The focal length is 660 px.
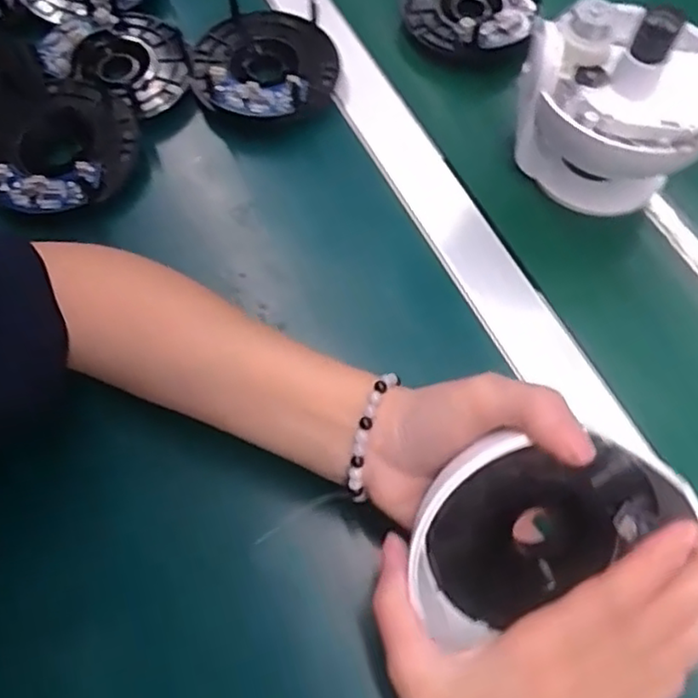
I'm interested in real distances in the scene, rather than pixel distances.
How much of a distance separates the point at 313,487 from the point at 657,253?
1.037 feet

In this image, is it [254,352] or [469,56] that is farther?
[469,56]

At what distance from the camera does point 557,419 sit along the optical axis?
0.240 meters

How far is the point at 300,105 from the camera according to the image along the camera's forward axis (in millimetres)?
438

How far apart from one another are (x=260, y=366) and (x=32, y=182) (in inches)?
8.69

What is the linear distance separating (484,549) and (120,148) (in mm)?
327

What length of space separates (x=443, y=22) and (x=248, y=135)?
0.560ft

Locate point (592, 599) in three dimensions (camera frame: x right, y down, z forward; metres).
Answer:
(0.090, 0.092, 0.247)

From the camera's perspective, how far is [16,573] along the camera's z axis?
348mm

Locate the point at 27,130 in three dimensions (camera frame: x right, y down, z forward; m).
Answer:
(-0.206, -0.140, 0.421)

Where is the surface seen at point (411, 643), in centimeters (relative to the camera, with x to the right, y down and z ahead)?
(2.5, 11.5, 26.4)

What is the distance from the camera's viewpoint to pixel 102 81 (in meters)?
0.445

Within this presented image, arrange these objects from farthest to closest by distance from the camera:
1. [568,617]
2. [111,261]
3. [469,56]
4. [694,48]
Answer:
[469,56], [694,48], [111,261], [568,617]

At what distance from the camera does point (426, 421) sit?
0.897 ft

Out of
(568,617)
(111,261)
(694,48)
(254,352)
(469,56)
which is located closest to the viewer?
(568,617)

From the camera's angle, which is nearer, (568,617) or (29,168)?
(568,617)

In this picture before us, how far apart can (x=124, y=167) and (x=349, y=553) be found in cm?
27.9

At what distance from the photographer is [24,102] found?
43.9cm

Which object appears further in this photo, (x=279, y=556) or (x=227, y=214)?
(x=227, y=214)

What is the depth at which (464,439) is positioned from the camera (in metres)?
0.267

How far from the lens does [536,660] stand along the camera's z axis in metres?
0.252

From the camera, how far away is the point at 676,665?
25.9 centimetres
